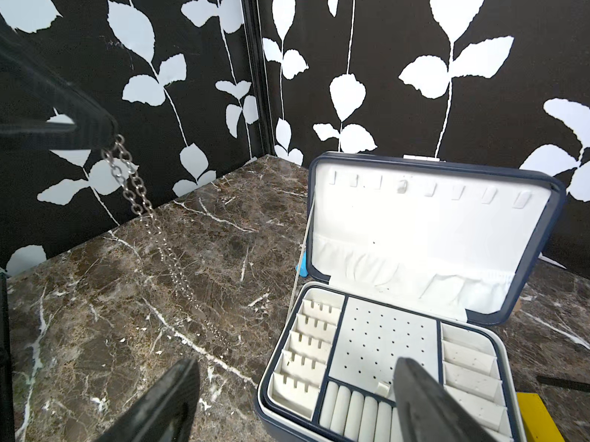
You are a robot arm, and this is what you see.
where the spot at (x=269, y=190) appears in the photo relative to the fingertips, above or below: above
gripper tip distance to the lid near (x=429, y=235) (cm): 23.7
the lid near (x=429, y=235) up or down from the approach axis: down
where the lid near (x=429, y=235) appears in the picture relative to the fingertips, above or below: above
